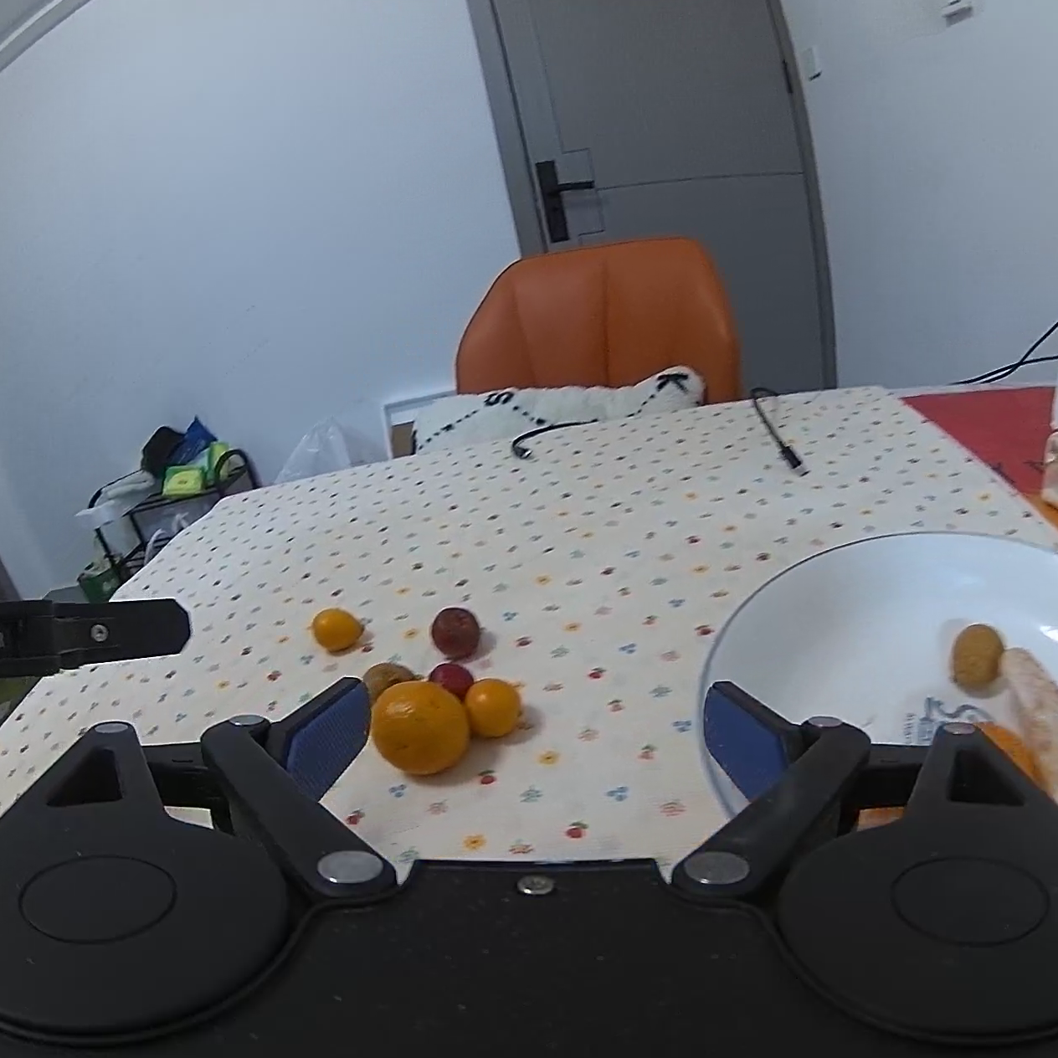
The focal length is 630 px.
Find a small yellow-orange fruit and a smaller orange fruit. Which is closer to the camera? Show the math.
Small yellow-orange fruit: pixel (336, 629), depth ≈ 32.5 cm
Smaller orange fruit: pixel (493, 706), depth ≈ 24.5 cm
Compare the depths: 24.5 < 32.5
Closer: smaller orange fruit
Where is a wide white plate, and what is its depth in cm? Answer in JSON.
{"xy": [853, 606], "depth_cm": 24.4}
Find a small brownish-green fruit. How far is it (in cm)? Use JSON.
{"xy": [976, 654], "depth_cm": 19.3}
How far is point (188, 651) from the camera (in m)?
0.36
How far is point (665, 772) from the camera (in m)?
0.22
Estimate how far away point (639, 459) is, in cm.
49.1
